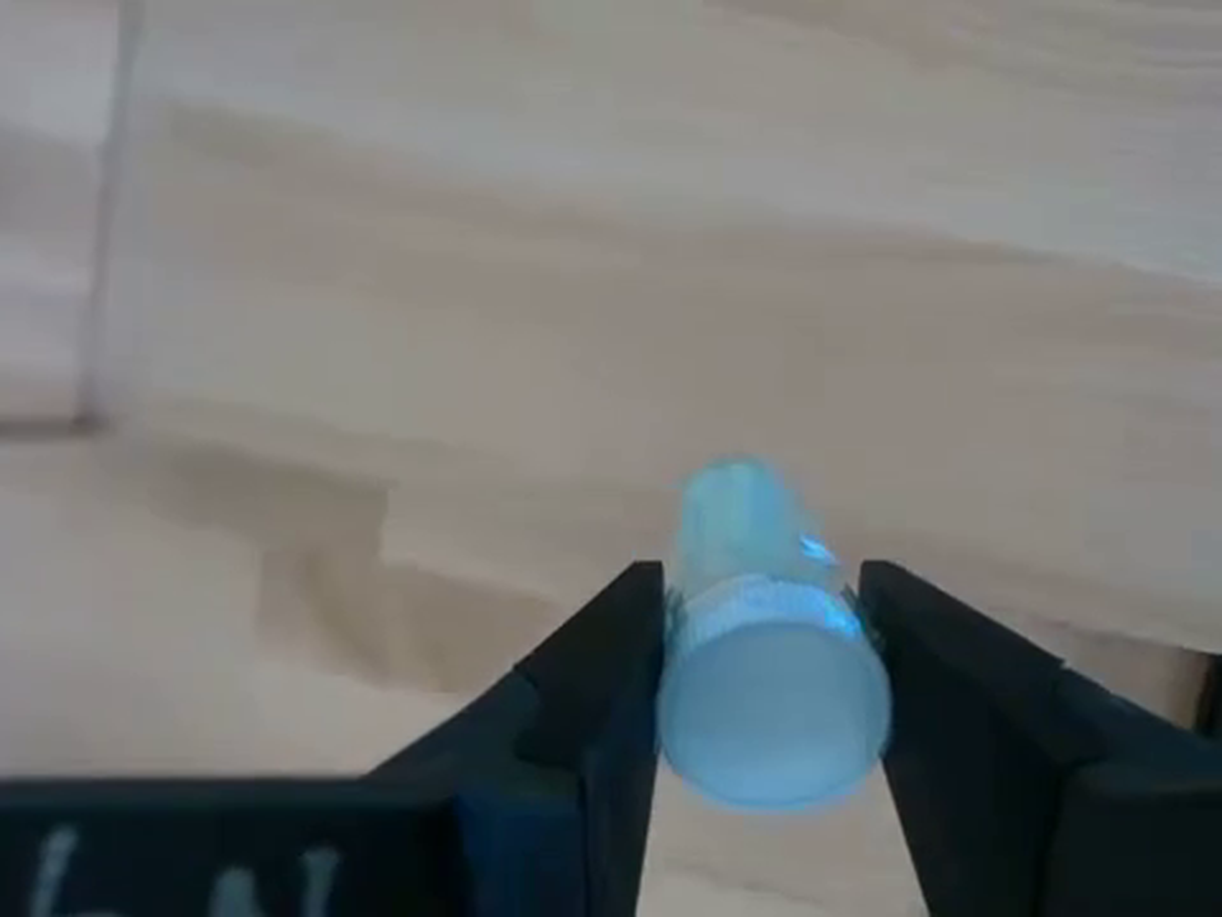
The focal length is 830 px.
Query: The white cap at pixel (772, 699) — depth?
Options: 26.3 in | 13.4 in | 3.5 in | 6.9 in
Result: 3.5 in
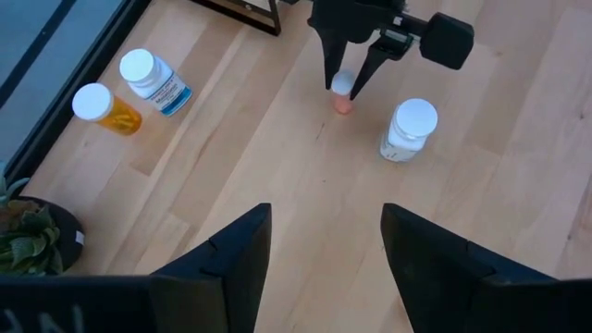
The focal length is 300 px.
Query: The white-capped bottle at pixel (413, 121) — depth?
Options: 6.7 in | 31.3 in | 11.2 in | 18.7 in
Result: 11.2 in
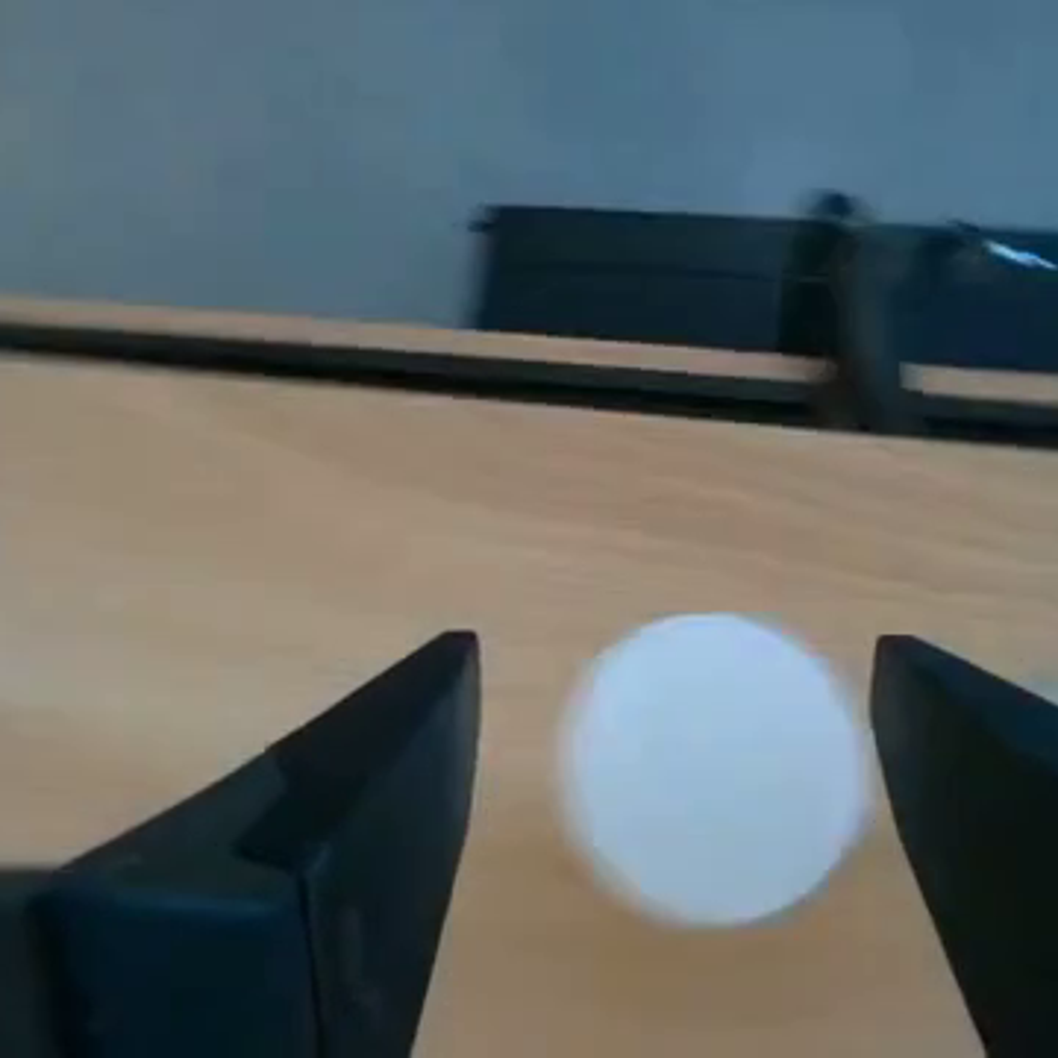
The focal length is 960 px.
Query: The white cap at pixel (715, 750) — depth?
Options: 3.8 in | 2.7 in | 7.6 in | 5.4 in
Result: 5.4 in
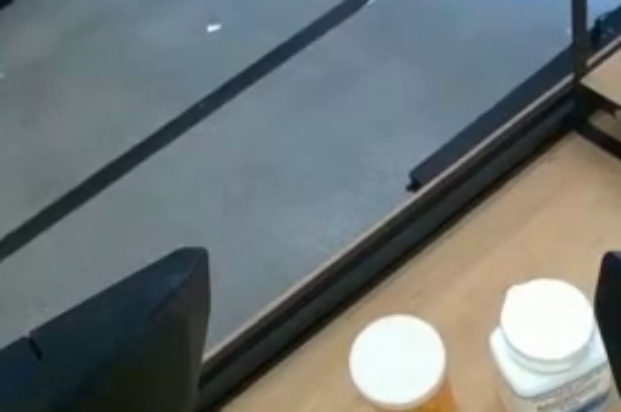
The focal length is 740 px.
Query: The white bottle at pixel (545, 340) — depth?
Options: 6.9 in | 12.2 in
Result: 12.2 in
